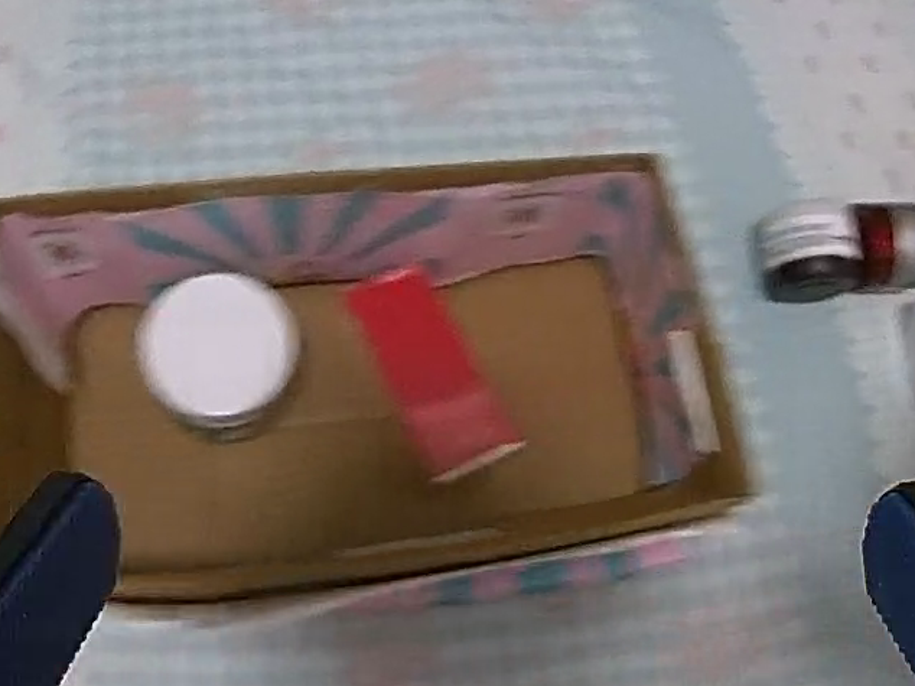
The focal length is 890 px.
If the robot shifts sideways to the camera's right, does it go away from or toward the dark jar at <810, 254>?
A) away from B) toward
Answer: B) toward
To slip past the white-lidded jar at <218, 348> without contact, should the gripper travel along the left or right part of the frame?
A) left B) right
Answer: B) right
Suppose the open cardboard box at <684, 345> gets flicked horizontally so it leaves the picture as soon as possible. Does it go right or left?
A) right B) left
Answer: A) right
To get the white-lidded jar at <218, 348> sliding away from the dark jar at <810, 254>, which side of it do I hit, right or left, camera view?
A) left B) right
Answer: B) right
